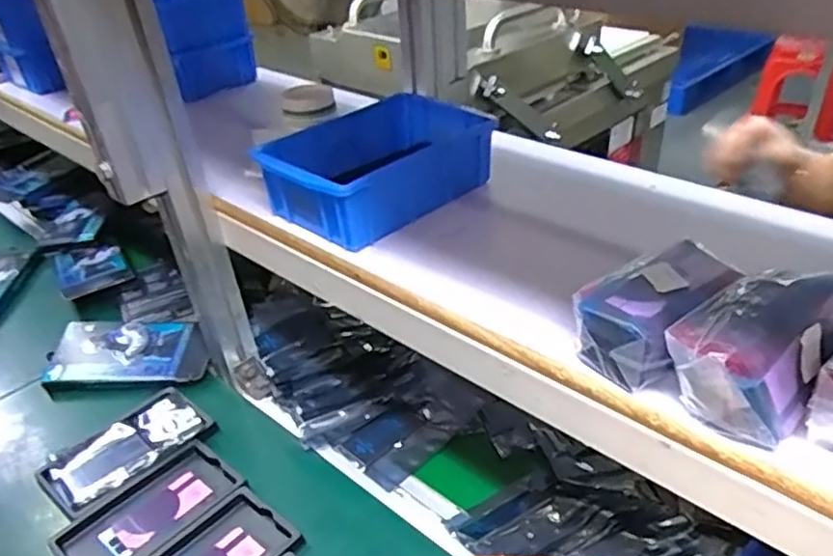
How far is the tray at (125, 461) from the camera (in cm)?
69.7
